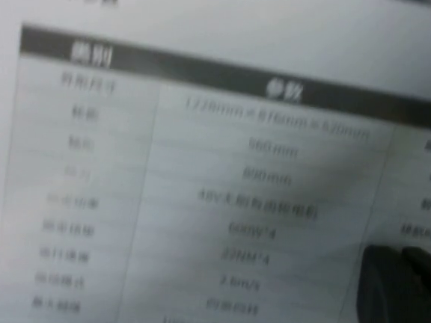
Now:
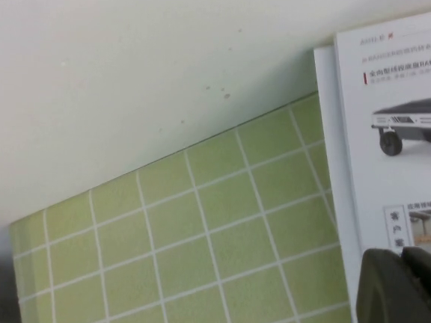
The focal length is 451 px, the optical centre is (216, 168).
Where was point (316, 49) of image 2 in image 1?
out of view
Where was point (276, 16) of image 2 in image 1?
out of view
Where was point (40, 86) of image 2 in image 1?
out of view
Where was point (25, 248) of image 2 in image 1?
out of view
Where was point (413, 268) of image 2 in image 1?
on the gripper
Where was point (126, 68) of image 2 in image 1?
out of view
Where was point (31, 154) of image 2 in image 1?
out of view
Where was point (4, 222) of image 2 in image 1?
out of view
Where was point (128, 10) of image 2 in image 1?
out of view
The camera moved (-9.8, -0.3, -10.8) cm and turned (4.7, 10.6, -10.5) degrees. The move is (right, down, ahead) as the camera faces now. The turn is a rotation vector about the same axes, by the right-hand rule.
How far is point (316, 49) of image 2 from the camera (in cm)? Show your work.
Same point in image 1: out of view, so can't triangulate
Depth by eye: about 32.8 cm
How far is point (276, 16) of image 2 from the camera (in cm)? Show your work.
Same point in image 1: out of view, so can't triangulate
Depth by eye: about 28.2 cm
